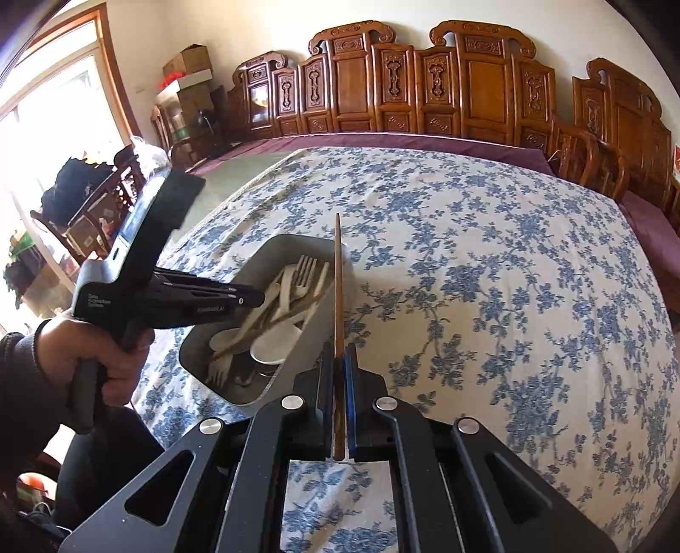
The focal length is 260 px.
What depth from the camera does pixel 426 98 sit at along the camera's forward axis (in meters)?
0.974

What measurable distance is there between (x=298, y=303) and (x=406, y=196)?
0.289 m

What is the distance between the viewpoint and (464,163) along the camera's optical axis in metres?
0.527

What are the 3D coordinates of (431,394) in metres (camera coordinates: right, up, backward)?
(0.084, -0.098, -0.214)

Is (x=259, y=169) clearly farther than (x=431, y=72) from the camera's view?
No

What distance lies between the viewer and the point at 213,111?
1453 millimetres

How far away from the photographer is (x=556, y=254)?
0.960ft

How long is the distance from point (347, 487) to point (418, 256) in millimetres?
285

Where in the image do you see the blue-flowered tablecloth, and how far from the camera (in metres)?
(489, 277), 0.292 metres

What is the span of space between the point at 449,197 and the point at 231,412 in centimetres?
47.3

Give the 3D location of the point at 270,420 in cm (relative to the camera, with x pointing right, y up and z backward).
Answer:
(-2.0, -4.0, -6.9)

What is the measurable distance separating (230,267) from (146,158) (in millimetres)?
1813

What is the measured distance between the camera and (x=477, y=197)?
1.381ft

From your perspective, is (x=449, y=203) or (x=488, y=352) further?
(x=449, y=203)

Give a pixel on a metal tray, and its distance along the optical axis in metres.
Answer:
(306, 353), 0.237 metres

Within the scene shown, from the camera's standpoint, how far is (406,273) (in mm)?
322

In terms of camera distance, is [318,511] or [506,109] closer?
[318,511]

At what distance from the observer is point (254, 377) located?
256mm

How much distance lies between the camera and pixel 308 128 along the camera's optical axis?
1380mm
